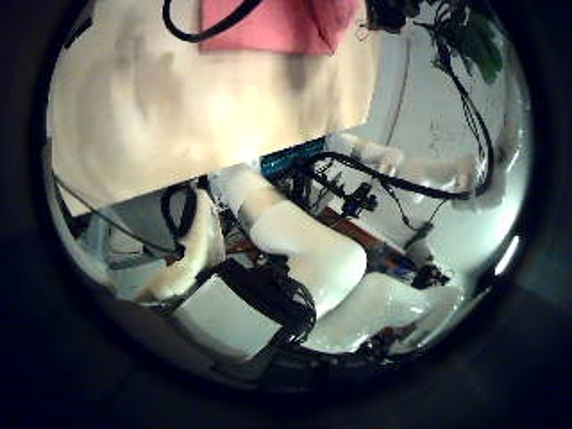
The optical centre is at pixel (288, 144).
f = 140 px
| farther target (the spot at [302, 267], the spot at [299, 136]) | The spot at [299, 136] |
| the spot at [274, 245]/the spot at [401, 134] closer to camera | The spot at [274, 245] |
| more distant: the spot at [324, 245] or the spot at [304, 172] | The spot at [304, 172] |
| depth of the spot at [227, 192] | 0.238 meters |
